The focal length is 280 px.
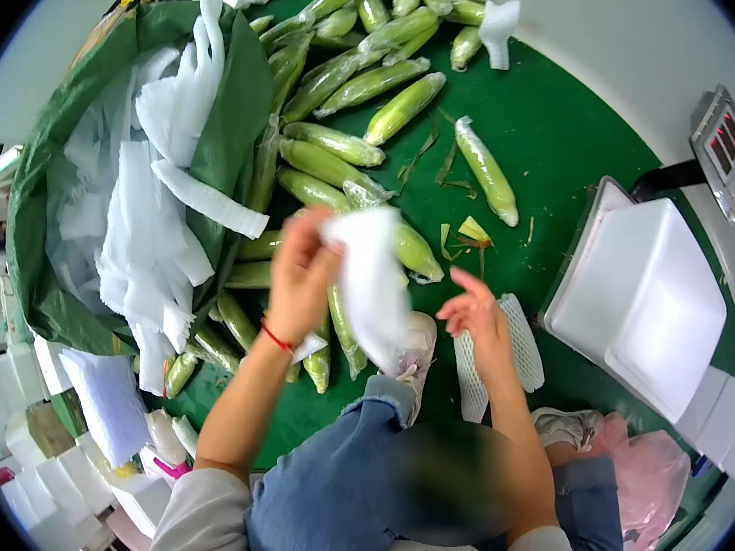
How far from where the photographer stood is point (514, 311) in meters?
0.48

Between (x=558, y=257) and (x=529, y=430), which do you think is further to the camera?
(x=558, y=257)

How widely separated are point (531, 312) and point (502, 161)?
320mm

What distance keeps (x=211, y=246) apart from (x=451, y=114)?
20.72 inches

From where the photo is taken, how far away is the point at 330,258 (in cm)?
26.8

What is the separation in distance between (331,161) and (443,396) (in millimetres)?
519

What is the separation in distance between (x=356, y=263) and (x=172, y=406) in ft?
2.78

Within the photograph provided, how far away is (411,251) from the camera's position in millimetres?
484

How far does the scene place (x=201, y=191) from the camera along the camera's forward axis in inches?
14.13

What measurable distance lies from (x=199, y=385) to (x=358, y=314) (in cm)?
64.0

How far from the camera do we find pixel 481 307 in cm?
26.1

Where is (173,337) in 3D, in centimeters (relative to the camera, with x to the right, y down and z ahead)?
(-28.3, 9.0, 33.6)

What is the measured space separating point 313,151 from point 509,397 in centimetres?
49.6

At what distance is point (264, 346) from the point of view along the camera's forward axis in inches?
10.54

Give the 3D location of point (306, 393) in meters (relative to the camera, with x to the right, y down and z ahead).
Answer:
(-0.139, 0.269, 0.597)

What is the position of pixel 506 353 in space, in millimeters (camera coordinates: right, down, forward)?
(151, 86, 275)

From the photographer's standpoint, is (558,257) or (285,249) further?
(558,257)

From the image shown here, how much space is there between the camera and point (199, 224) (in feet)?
1.32

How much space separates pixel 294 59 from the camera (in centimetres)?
42.8

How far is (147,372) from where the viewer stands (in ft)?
1.02
